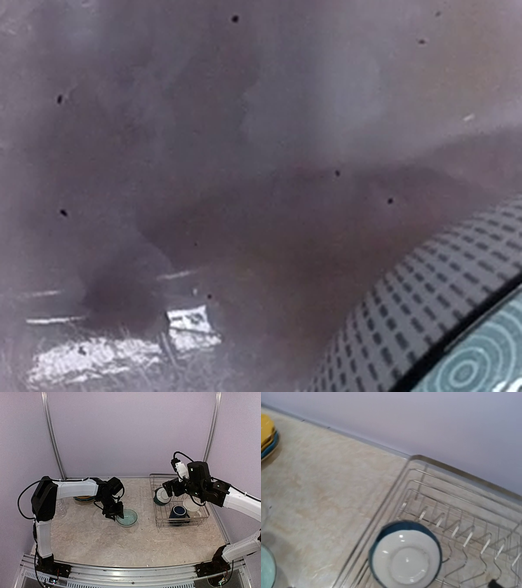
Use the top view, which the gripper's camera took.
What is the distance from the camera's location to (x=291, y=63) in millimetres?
108

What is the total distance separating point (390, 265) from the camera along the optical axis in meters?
0.125

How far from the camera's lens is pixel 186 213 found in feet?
0.371

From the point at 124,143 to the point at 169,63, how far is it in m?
0.016

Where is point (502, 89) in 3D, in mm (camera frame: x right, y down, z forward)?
(49, -22, 117)

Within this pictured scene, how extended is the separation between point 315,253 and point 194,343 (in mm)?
31

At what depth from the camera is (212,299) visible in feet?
0.392

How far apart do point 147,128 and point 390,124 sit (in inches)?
1.79

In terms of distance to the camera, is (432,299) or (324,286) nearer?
(432,299)

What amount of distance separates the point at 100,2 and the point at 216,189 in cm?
3.9

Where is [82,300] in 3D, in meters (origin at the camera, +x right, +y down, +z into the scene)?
(-0.035, 0.020, 0.114)

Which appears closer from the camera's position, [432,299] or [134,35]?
[432,299]

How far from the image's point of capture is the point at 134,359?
12.1 cm

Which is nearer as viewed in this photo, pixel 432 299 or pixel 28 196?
pixel 432 299

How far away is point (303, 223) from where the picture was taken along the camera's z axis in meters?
0.118

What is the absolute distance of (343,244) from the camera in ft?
0.398

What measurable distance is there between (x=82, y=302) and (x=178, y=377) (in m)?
0.026

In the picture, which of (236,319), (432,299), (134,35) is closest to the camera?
(432,299)

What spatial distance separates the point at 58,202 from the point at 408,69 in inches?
2.72

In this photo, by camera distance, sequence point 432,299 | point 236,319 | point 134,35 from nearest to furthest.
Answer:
point 432,299
point 134,35
point 236,319

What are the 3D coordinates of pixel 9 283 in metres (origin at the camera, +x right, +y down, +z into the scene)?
(-0.048, 0.016, 0.111)

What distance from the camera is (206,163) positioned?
0.363 feet

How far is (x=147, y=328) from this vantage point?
0.119m
